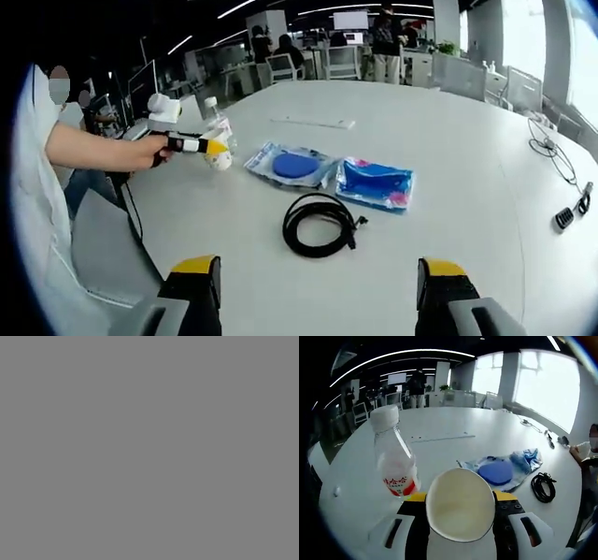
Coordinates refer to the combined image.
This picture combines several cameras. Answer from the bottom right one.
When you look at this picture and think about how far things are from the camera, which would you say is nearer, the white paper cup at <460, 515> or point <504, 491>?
The white paper cup at <460, 515>

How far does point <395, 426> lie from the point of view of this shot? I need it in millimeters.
84 millimeters

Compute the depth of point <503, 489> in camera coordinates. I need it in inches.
8.0 inches

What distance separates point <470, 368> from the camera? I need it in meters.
3.469 meters

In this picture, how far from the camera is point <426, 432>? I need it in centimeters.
40.7 centimeters

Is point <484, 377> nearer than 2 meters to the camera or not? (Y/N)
N

